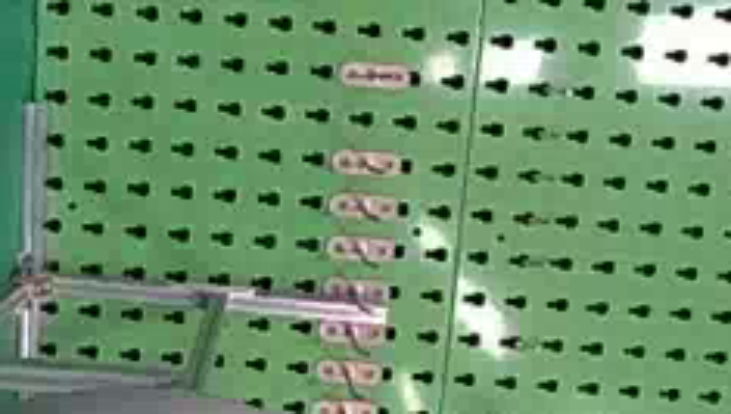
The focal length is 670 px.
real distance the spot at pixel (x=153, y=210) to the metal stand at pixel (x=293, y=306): 7.7 inches
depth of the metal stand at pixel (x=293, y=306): 30.4 inches
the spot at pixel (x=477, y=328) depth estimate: 32.5 inches
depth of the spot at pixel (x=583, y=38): 30.6 inches
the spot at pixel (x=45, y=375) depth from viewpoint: 20.8 inches
